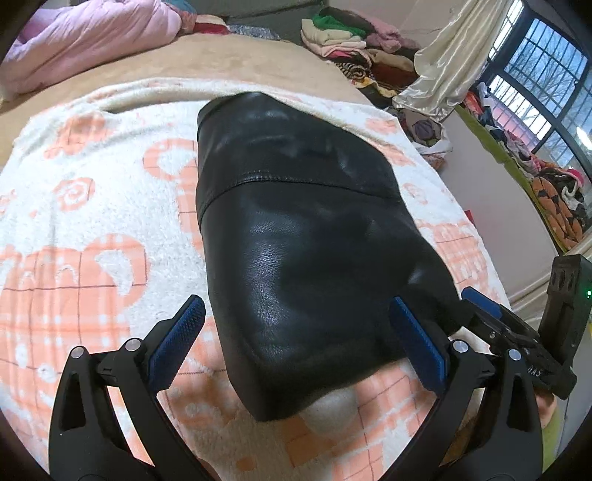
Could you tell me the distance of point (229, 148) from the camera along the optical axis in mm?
169

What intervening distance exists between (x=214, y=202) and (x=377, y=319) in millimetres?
134

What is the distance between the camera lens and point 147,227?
0.641 feet

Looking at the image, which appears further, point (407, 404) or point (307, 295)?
point (407, 404)

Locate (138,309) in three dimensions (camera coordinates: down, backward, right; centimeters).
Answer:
(6.1, -15.3, -13.1)

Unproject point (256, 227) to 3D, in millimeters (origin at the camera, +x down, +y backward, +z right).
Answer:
(-6, -137, -23)

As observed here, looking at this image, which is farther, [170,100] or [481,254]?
[481,254]

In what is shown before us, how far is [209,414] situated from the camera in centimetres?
12.5

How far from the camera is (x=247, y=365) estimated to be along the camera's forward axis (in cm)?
10.4

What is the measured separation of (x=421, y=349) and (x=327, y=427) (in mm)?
141

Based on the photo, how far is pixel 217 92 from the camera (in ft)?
1.258

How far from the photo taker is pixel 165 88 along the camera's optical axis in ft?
1.050

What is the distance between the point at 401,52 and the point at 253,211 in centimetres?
188.6

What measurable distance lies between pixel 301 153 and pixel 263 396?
17.4 centimetres

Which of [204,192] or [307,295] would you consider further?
[204,192]

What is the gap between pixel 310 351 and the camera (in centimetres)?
10.8

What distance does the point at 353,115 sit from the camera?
1.865 feet
